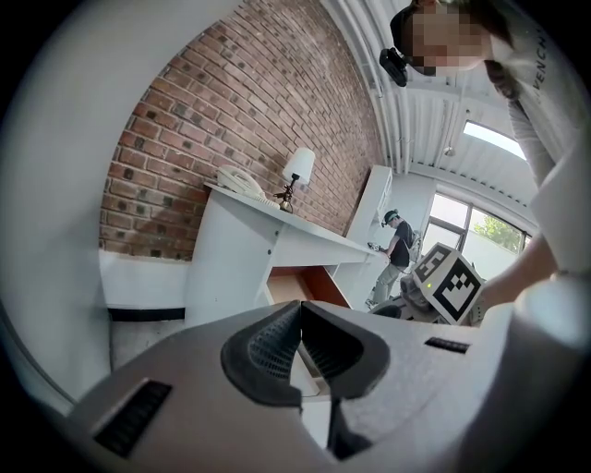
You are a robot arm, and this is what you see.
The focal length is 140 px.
<question>Which one is more in the foreground, pixel 359,129 or pixel 419,294?</question>
<answer>Pixel 419,294</answer>
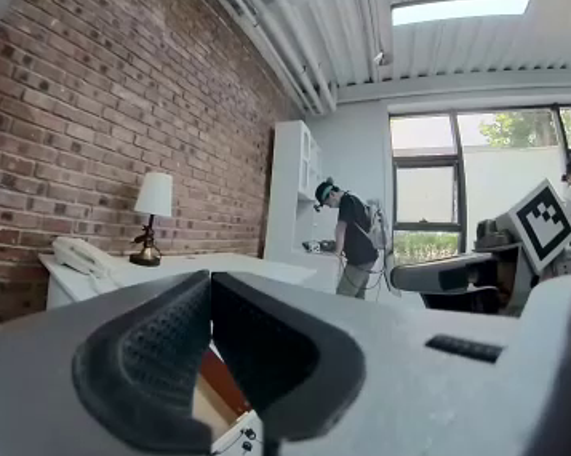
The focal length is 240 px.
<question>Which one is more in the foreground, pixel 323,7 or pixel 255,269?</question>
<answer>Pixel 255,269</answer>
